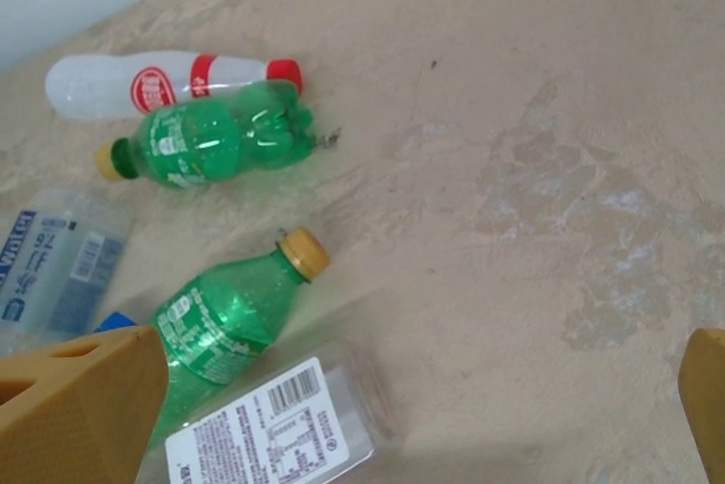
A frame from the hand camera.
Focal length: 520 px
**Suppose the red cap at (282, 69) stays put and the white bottle at (88, 86) is blown away from it. Would the white bottle at (88, 86) drift to the right in the photo?**
no

**Sweeping upward from the bottom border of the picture, would the green bottle at (191, 143) be reached after the red cap at (282, 69)?**
no

**If the yellow cap at (299, 247) were packed so it is in the same image column as the white bottle at (88, 86), would that mean pushing it left?**
yes

